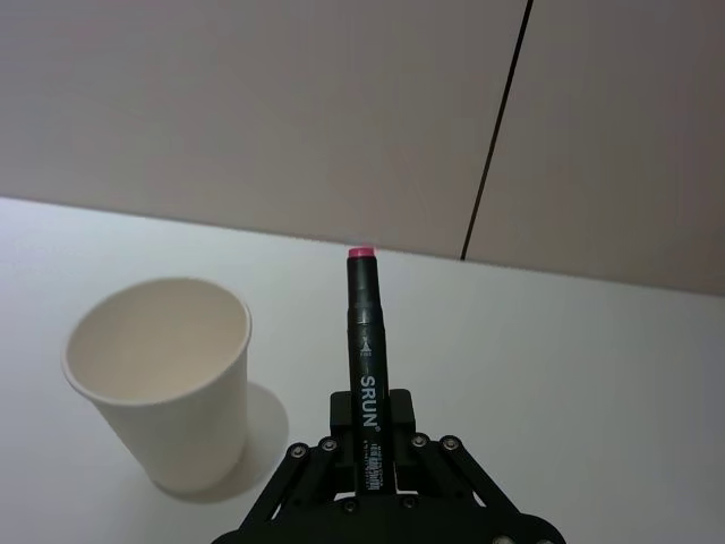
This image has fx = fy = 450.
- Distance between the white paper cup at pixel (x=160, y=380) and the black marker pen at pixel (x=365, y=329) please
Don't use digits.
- eighteen centimetres
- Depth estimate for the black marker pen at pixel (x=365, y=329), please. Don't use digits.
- sixteen centimetres
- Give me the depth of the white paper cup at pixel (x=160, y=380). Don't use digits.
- twenty-eight centimetres
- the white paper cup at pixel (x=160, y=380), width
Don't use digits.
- nine centimetres
